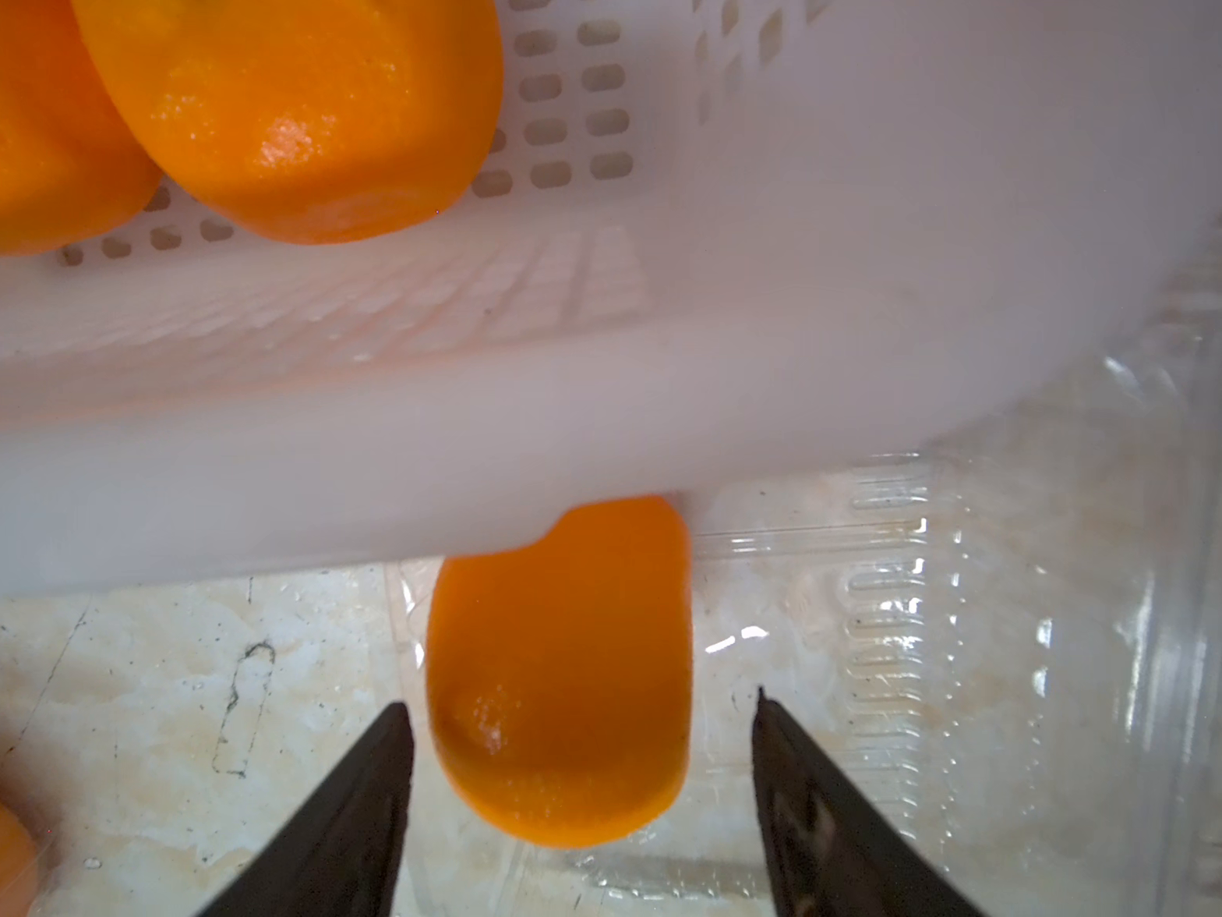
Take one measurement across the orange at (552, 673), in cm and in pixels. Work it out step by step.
Actual size ≈ 5.9 cm
Edge pixels: (425, 676), (691, 671)
Apparent size = √((691 - 425)² + (676 - 671)²) = 266 px
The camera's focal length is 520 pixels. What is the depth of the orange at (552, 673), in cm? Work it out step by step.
Depth = focal length · actual size / apparent size = 520 · 5.9 / 266 = 11.5 cm
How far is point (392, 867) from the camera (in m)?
0.09
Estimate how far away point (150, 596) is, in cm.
18.2
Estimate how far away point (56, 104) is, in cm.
10.3
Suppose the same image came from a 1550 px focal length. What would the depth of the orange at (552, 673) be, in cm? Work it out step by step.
Depth = focal length · actual size / apparent size = 1550 · 5.9 / 266 = 34.4 cm
